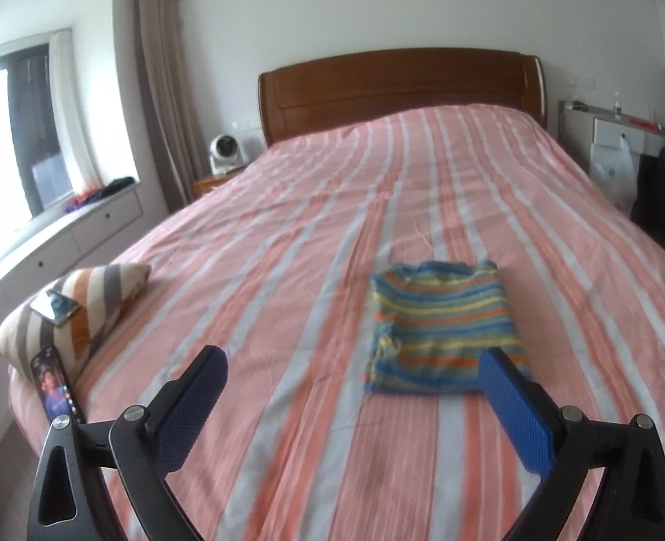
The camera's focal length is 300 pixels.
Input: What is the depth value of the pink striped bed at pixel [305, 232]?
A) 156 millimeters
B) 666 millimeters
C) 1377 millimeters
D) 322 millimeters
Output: B)
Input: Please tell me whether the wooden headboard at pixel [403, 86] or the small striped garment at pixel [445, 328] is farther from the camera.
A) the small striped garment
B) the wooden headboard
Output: B)
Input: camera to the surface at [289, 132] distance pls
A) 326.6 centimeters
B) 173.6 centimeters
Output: B)
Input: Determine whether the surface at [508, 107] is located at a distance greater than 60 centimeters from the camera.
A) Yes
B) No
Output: A)
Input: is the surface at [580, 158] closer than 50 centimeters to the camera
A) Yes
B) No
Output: B)
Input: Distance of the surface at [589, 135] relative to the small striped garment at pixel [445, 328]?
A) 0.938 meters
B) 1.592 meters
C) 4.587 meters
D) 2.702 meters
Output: B)
